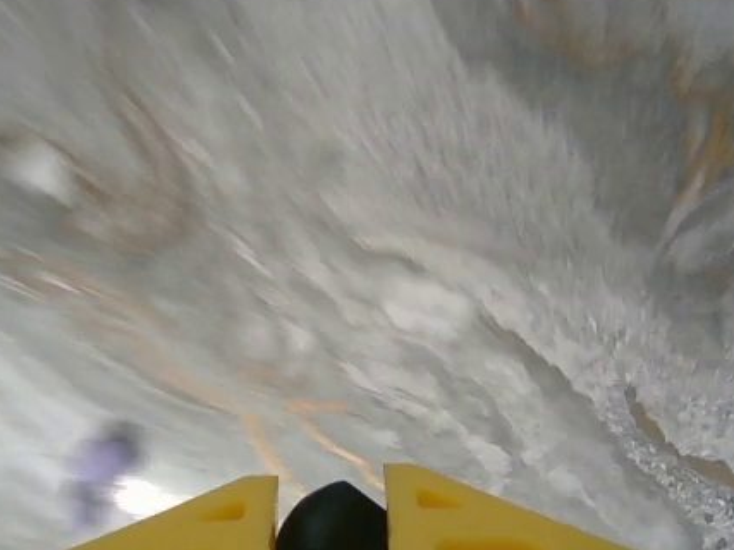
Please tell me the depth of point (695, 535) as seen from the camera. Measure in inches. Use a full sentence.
In camera coordinates, point (695, 535) has a depth of 6.8 inches.

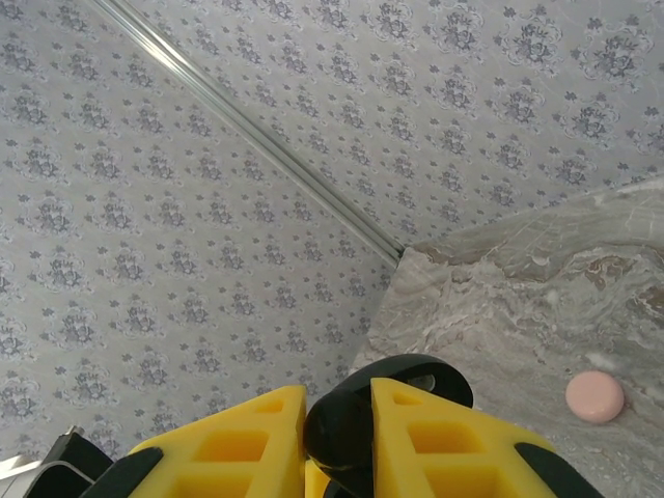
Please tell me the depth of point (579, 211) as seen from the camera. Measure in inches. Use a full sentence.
In camera coordinates, point (579, 211) has a depth of 22.4 inches.

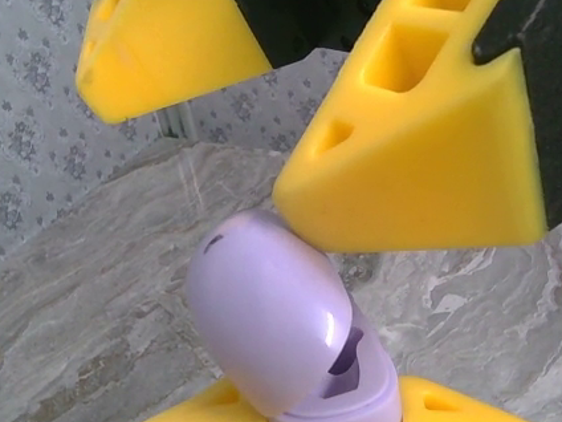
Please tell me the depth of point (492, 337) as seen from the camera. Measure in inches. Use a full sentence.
In camera coordinates, point (492, 337) has a depth of 17.5 inches.

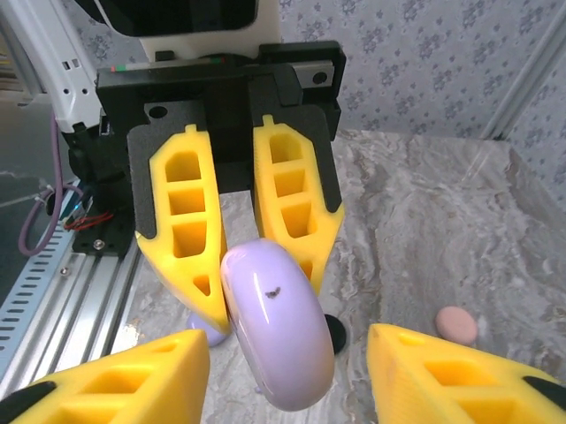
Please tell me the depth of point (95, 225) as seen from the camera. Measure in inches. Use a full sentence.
In camera coordinates, point (95, 225) has a depth of 18.7 inches.

